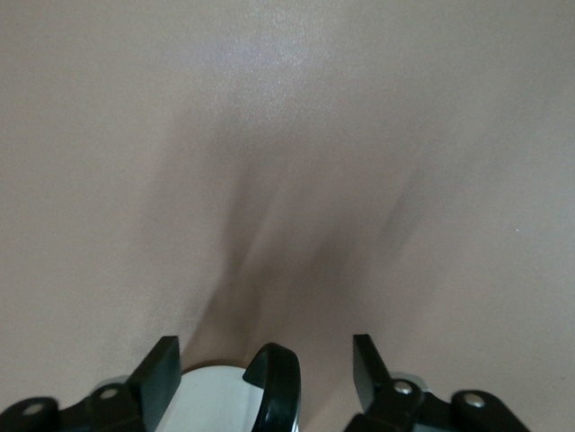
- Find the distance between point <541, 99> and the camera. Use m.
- 0.170 m
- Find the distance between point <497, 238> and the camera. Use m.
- 0.188 m
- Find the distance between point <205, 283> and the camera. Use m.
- 0.190 m
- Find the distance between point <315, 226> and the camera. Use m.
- 0.184 m
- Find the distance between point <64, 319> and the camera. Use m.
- 0.194 m
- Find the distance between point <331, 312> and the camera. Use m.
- 0.197 m
